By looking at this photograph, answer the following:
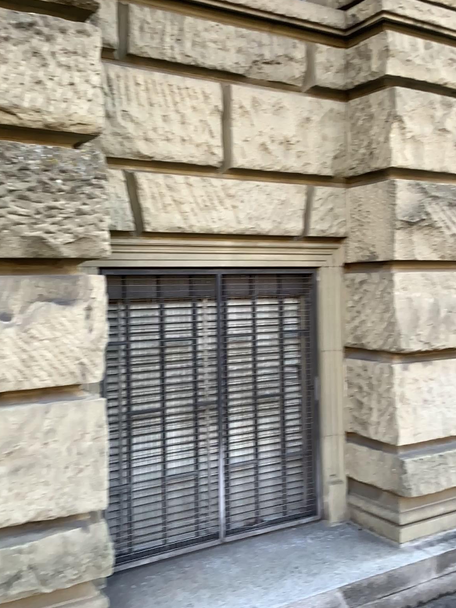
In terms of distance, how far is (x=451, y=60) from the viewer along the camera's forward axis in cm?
379

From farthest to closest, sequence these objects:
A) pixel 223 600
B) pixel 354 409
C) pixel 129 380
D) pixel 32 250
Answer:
1. pixel 354 409
2. pixel 129 380
3. pixel 223 600
4. pixel 32 250

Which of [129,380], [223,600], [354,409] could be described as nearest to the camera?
[223,600]

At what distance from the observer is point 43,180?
2.34 meters

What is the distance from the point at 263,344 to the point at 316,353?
1.11ft

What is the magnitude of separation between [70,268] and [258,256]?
1286 mm

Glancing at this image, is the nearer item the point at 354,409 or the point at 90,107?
the point at 90,107

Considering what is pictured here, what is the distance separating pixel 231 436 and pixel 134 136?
70.4 inches

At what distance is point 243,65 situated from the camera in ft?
11.1

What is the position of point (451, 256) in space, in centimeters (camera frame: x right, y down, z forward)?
(128, -27, 362)

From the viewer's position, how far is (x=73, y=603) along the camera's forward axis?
2.55 metres

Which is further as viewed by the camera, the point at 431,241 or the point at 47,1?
the point at 431,241

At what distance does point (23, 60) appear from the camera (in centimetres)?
234

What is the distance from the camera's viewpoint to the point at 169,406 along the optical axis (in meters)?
3.46

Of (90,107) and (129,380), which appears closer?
(90,107)

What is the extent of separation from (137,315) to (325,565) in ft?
5.29

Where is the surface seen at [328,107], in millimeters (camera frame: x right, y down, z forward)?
(588, -1151, 3634)

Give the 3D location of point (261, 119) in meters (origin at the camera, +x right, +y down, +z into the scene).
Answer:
(0.18, -1.03, 3.45)

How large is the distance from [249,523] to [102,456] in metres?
1.50

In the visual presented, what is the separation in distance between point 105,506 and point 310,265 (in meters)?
1.77

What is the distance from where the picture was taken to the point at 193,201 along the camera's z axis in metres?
3.23

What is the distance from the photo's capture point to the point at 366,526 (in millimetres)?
3631

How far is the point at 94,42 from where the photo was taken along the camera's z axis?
2.53 m
